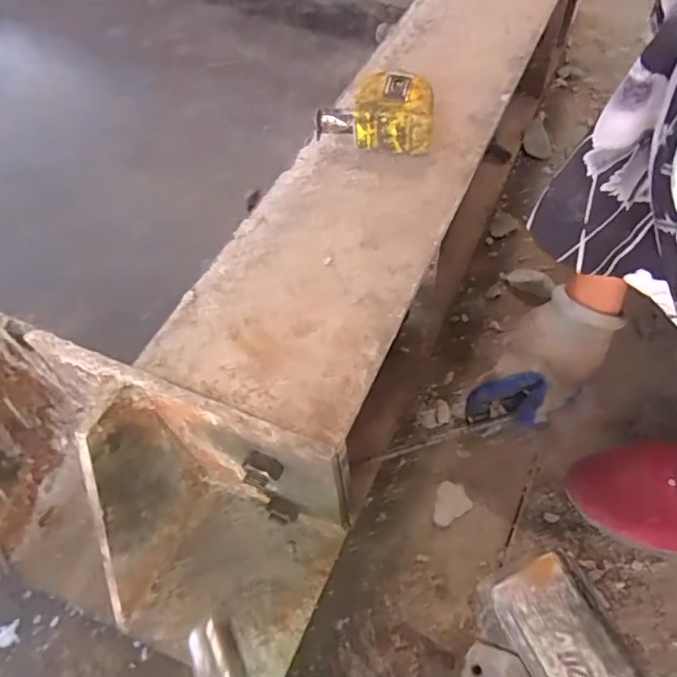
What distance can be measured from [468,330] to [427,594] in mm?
277

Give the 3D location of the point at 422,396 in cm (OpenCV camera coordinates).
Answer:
(8.9, 6.1, 53.9)

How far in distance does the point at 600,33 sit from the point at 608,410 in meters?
0.706

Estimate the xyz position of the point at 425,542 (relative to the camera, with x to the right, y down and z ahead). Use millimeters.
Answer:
(80, 184, 463)

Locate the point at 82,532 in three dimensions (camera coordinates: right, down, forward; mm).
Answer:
(-217, 168, 475)

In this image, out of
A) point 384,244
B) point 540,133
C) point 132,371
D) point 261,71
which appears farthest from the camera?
point 261,71

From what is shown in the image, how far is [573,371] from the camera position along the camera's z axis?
402 millimetres

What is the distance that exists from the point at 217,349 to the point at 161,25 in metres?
0.845

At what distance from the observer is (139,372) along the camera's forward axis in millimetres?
338

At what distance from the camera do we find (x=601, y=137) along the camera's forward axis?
0.186 metres

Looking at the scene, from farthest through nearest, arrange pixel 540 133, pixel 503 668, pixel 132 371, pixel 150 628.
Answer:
pixel 540 133, pixel 150 628, pixel 132 371, pixel 503 668

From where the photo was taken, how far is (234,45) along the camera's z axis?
90.9cm

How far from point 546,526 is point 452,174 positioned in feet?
1.051

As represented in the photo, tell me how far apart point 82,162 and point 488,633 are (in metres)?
0.759

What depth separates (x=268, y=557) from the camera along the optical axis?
45.6cm

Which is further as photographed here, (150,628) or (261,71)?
(261,71)

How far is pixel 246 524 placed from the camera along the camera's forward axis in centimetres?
47.2

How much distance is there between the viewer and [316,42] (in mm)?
908

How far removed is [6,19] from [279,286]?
2.984ft

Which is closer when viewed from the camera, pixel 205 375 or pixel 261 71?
pixel 205 375

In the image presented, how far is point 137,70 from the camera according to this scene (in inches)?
34.98

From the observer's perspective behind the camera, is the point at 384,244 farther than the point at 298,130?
No

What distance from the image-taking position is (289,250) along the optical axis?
0.393m
